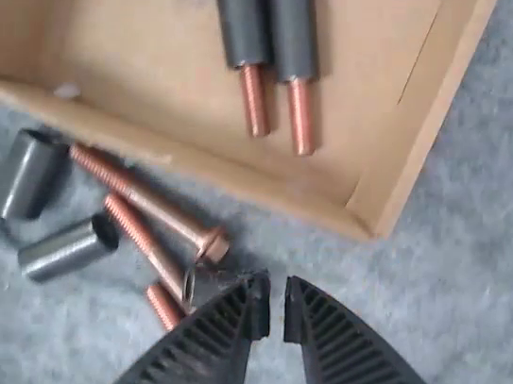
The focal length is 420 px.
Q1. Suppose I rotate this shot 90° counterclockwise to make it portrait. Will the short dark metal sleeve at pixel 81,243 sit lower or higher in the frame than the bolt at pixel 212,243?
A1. Lower

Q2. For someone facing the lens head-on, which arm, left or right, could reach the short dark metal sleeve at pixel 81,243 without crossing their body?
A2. Right

